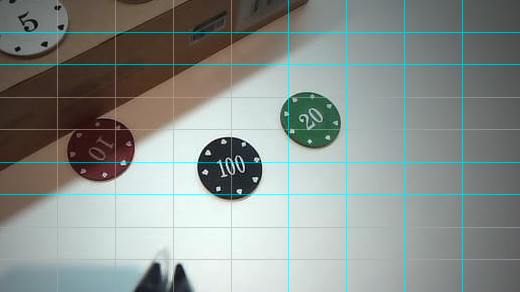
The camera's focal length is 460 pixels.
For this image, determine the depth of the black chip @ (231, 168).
27.1 cm

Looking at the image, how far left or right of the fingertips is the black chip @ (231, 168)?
2.0 cm right

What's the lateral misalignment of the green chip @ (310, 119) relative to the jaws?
7.1 cm right

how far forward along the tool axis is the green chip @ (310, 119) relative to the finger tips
18.5 cm

